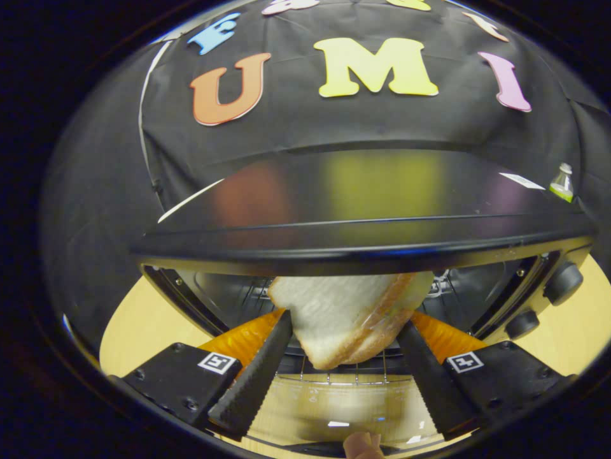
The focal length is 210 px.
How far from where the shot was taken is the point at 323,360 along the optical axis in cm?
11.2

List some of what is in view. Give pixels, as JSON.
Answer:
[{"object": "green label", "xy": [563, 195]}, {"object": "person", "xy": [363, 445]}, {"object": "pale wooden table", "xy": [135, 331]}, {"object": "wire rack", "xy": [357, 382]}, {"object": "toaster oven", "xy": [365, 211]}]

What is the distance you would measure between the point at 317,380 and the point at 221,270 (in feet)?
0.564

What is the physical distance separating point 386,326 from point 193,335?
264 mm

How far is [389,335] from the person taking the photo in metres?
0.107

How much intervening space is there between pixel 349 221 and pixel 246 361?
0.095 meters

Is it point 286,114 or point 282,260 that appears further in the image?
point 286,114

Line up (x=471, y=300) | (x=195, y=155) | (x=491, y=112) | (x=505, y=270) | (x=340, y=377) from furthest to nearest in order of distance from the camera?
(x=195, y=155), (x=491, y=112), (x=340, y=377), (x=471, y=300), (x=505, y=270)

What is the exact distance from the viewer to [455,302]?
14.7 centimetres

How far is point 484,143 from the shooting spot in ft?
1.166

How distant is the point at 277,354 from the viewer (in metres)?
0.102

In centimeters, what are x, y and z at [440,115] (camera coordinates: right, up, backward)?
(33.5, 35.6, -36.9)

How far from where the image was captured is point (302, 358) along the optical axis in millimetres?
180

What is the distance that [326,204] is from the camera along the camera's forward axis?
10.8 cm

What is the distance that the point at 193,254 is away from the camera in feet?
0.299

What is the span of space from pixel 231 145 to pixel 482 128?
0.744 metres

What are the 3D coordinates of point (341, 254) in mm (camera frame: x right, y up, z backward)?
(13, -10, -71)

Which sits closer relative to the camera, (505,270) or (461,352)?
(461,352)
